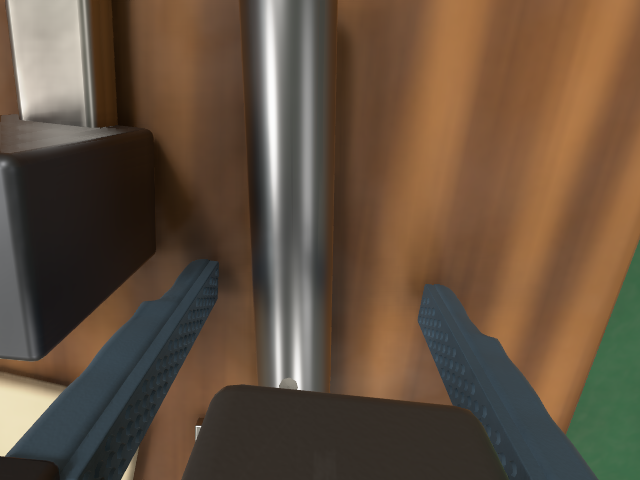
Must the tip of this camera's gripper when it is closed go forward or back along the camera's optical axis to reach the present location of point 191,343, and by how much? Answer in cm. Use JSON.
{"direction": "back", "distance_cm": 3.3}

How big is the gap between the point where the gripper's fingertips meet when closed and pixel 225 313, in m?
0.043

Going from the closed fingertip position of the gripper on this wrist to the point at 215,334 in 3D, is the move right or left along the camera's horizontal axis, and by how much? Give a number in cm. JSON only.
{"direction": "left", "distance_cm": 4.6}

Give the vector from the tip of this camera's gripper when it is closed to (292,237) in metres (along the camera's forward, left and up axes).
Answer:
(-0.032, 0.009, 0.021)

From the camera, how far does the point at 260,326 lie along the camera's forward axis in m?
0.153

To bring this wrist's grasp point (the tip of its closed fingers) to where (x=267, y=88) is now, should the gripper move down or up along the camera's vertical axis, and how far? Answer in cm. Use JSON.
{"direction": "up", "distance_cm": 6.5}

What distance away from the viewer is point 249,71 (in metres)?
0.124

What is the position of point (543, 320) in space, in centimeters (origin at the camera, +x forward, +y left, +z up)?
(17.8, -9.5, -3.4)

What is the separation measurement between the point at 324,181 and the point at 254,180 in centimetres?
2.3

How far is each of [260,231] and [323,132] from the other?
3.8cm

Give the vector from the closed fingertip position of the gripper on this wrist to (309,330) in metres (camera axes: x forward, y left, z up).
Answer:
(-0.019, 0.004, -0.012)

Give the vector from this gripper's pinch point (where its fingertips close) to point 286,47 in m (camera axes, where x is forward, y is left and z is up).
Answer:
(-0.050, 0.010, 0.075)

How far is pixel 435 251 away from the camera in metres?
0.169

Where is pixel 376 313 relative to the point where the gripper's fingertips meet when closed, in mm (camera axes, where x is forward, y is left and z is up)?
(11, -24, -11)

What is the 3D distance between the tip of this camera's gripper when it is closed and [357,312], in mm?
22

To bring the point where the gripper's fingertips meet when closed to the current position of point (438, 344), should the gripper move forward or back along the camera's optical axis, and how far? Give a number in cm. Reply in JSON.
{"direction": "back", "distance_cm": 2.8}

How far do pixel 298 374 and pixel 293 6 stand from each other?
0.392 ft

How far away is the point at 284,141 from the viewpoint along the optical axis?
12.6cm

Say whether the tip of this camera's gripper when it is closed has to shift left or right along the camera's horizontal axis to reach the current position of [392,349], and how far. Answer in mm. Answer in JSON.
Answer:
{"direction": "right", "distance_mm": 32}

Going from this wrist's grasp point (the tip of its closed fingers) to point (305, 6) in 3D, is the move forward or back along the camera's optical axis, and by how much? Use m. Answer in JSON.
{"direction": "back", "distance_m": 0.052}
